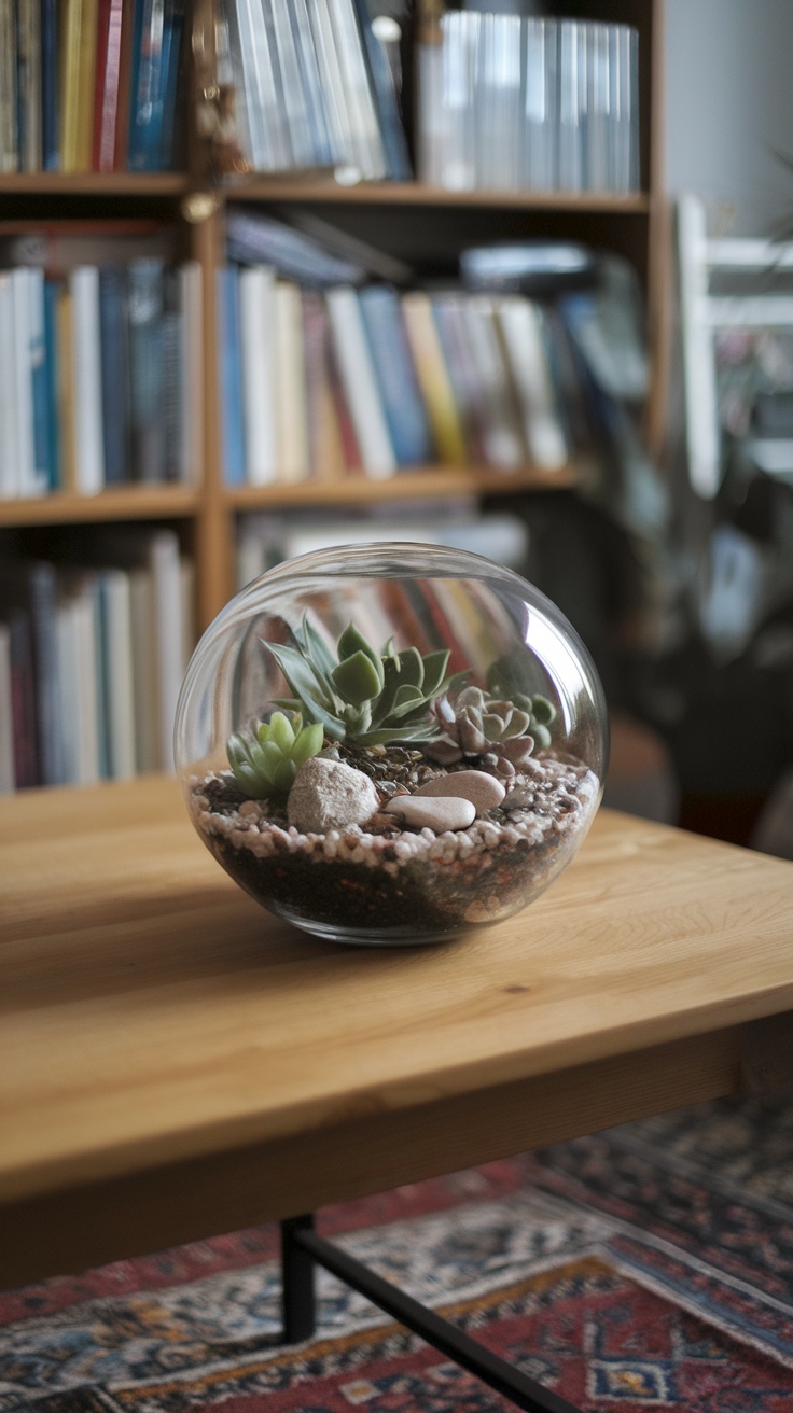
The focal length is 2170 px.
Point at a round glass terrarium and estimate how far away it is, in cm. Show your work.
Pixel: (392, 742)
Endpoints: (176, 729), (603, 755)
Span in the image = sqrt((603 - 176)^2 + (755 - 729)^2) = 428 px
Physical span: about 20.3 cm
Distance = focal length * physical span / span in the image = 2170 * 20.3 / 428 = 102.9 cm
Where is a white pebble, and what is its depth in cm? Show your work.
Pixel: (433, 811)
Endpoints: (384, 807), (475, 815)
Span in the image = sqrt((475 - 384)^2 + (815 - 807)^2) = 91 px
Physical span: about 4.2 cm
Distance = focal length * physical span / span in the image = 2170 * 4.2 / 91 = 100.2 cm
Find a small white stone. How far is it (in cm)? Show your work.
Pixel: (330, 797)
Endpoints: (287, 801), (376, 793)
Span in the image = sqrt((376 - 287)^2 + (801 - 793)^2) = 89 px
Physical span: about 4.1 cm
Distance = focal length * physical span / span in the image = 2170 * 4.1 / 89 = 100.0 cm
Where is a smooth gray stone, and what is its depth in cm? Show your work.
Pixel: (467, 788)
Endpoints: (418, 786), (505, 792)
Span in the image = sqrt((505 - 418)^2 + (792 - 786)^2) = 87 px
Physical span: about 4.0 cm
Distance = focal length * physical span / span in the image = 2170 * 4.0 / 87 = 99.8 cm
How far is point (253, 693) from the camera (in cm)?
103.2
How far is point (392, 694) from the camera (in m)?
1.029
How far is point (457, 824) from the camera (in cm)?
98.3
